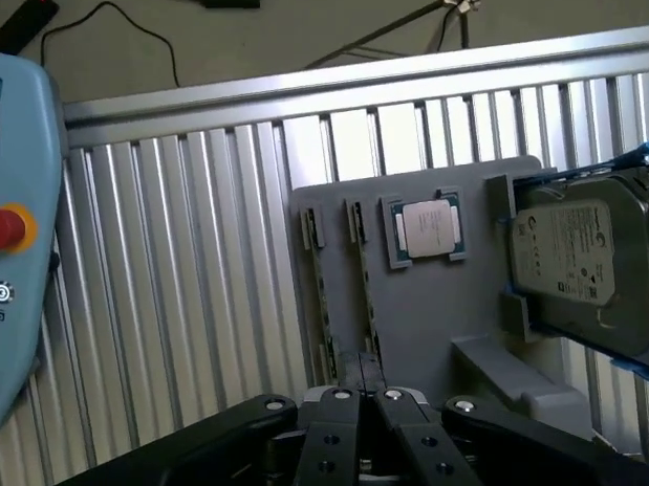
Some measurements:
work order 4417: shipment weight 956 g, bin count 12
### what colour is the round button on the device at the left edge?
the button is red.

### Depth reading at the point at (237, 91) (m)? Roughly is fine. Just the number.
0.34

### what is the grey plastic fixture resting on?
it's sitting on a ribbed metal surface.

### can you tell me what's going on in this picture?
a black gripper is over a grey fixture holding a processor, two upright thin boards and a hard drive on a ribbed metal table, with part of a blue controller at the left.

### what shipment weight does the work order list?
956 g

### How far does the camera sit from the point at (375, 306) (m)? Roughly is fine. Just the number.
0.34

